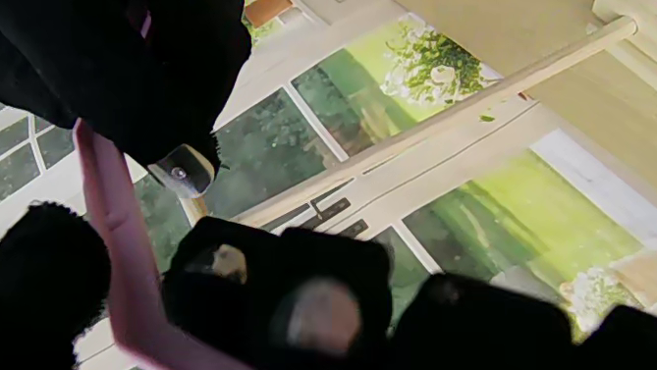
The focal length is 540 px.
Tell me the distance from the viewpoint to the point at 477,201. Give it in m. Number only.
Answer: 0.67
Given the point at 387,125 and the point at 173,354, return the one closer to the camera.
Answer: point at 173,354
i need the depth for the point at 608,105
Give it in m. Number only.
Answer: 0.54
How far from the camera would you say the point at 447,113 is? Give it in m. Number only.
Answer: 0.43
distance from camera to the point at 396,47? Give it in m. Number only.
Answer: 0.83
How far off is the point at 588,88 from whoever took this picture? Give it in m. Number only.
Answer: 0.55
